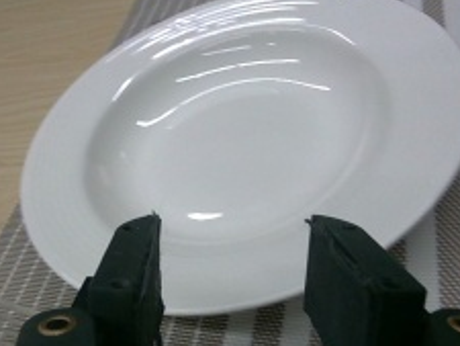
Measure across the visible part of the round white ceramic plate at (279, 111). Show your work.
Physical span: about 20.2 cm
Edges: (42, 257), (450, 40)
Span in the image = sqrt((450 - 42)^2 + (257 - 40)^2) = 462 px
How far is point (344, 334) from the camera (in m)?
0.08
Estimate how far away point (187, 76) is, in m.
0.27
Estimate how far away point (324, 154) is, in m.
0.22
